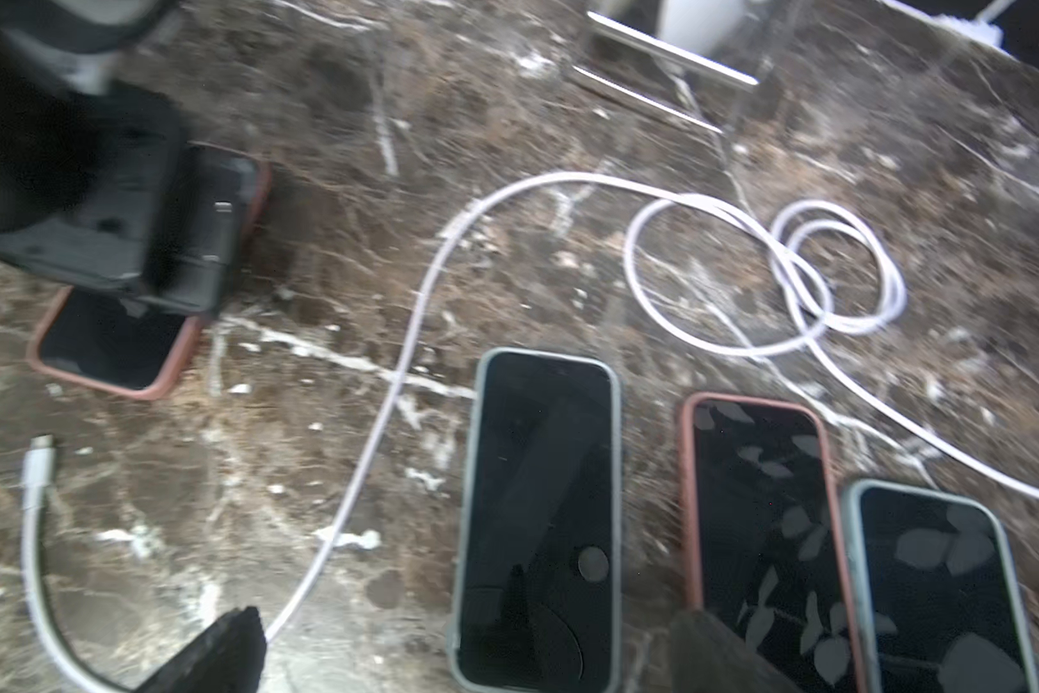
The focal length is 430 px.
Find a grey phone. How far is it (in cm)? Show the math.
Location: (543, 519)
Opposite edges: (462, 518), (619, 534)
Apparent size = √((619 - 462)² + (534 - 518)²) = 158 px
True size ≈ 7.4 cm
Depth = focal length × true size / apparent size = 430 × 7.4 / 158 = 20.1 cm
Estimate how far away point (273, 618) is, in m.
0.192
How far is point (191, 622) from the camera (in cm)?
19.0
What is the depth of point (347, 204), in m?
0.264
